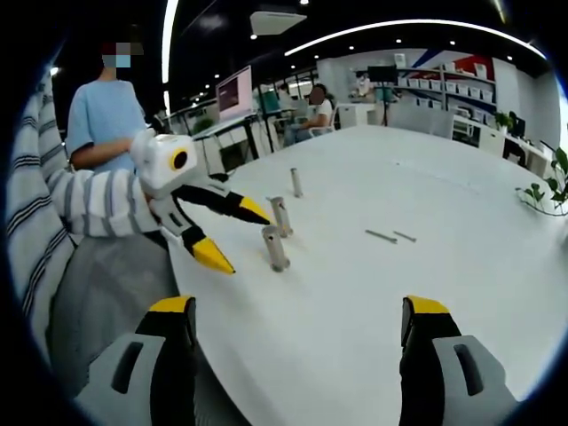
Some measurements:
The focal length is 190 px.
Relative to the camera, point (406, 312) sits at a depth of 8.5 cm.
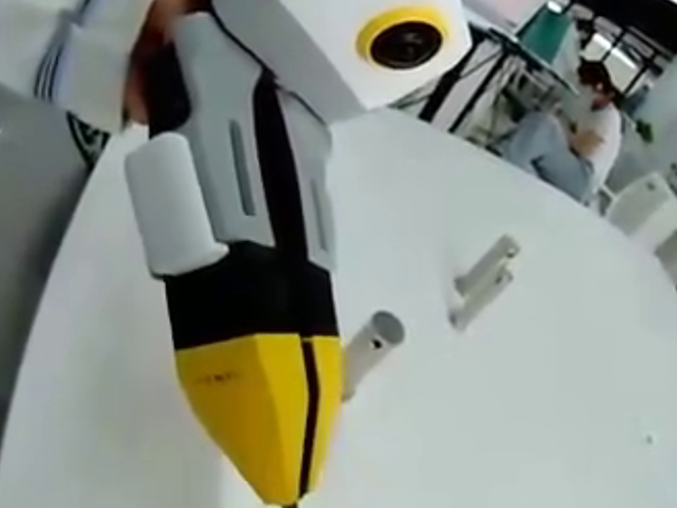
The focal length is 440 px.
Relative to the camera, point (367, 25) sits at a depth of 11.0 cm.
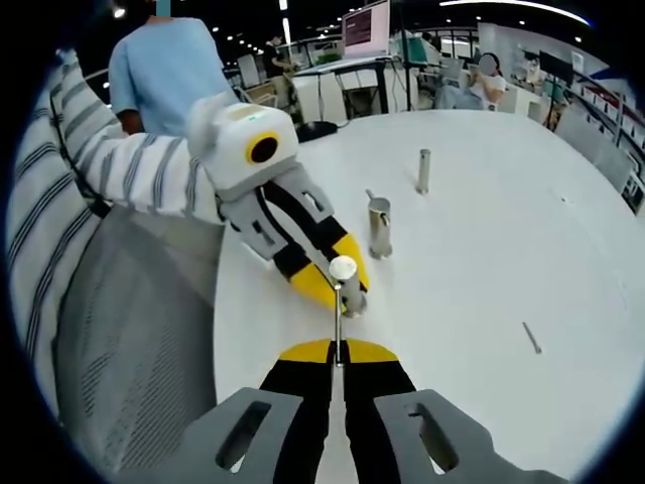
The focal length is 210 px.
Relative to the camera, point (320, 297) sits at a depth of 15.4 cm.
